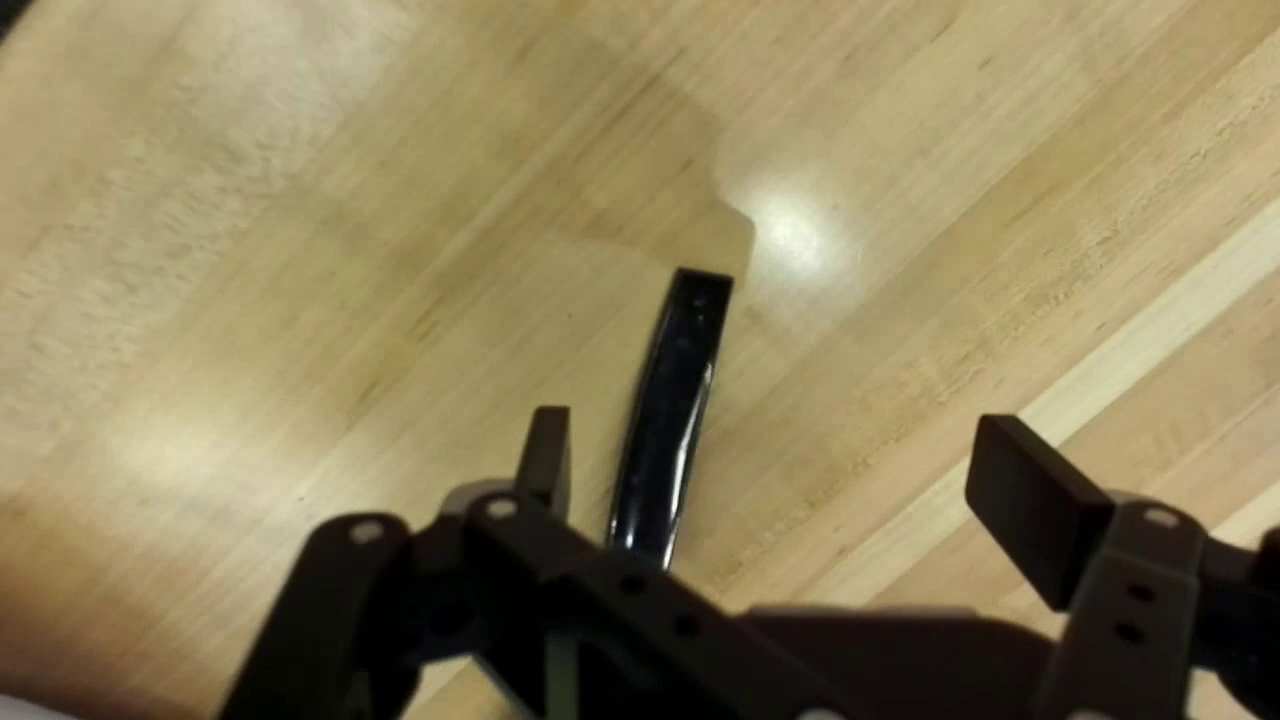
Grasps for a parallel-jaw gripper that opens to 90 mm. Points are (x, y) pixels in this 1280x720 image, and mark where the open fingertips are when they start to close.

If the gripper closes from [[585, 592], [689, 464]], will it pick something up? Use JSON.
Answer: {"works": false, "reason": "finger_hits_object"}

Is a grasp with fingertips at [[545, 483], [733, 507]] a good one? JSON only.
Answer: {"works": true}

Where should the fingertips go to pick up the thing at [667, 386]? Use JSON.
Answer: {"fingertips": [[552, 478], [740, 471]]}

